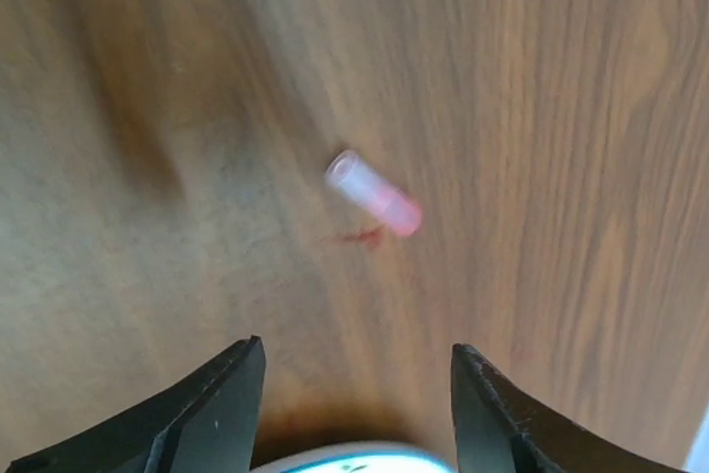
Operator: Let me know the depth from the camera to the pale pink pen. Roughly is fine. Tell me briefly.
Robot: Its depth is about 19 cm.
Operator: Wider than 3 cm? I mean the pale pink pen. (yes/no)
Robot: No.
